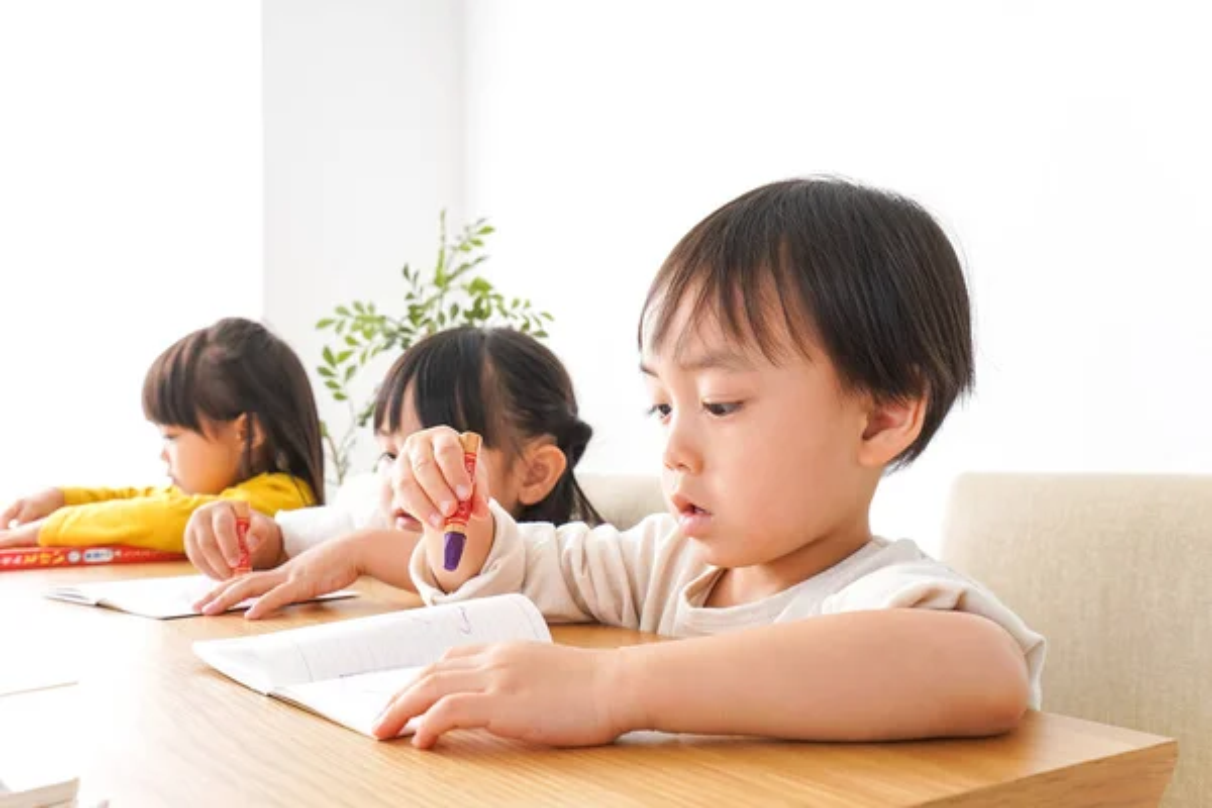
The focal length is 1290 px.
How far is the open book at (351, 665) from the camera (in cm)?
83.9
